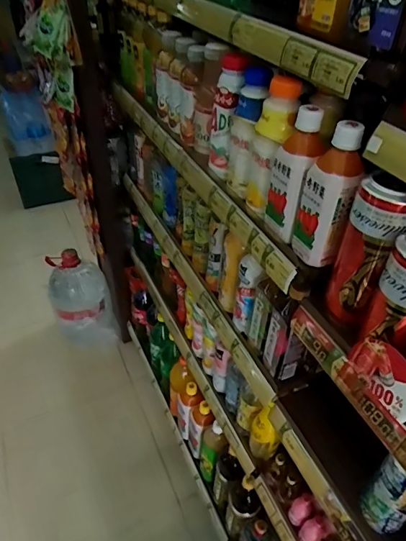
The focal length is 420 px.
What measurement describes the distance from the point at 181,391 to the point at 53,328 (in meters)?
0.807

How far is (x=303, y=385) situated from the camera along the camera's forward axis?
2.544 feet

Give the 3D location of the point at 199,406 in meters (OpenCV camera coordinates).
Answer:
(-0.011, 0.386, 1.185)

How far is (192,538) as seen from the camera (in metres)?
1.335

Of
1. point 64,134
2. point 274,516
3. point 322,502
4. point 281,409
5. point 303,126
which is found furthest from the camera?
point 64,134

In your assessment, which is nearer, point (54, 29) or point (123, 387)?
point (54, 29)

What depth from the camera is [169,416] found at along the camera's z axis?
1.440 m

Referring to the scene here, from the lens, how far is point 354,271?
1.602ft

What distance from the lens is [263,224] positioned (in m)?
0.628

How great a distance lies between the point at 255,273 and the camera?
28.32 inches

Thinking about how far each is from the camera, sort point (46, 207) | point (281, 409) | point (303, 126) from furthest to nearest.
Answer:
point (46, 207) → point (281, 409) → point (303, 126)

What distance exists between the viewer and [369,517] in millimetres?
578

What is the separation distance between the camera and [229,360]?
3.143 feet

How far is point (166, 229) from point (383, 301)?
28.42 inches

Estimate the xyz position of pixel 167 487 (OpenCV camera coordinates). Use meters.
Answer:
(-0.122, 0.744, 1.430)

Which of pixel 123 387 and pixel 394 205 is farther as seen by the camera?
pixel 123 387

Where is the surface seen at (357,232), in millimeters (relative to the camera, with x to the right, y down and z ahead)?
(173, -43, 467)

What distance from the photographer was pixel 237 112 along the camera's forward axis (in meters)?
0.610

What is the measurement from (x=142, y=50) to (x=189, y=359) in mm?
779

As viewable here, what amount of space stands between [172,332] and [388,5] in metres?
1.016

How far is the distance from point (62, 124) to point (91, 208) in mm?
343

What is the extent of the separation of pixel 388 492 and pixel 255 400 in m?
0.385

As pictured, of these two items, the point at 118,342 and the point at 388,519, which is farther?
the point at 118,342
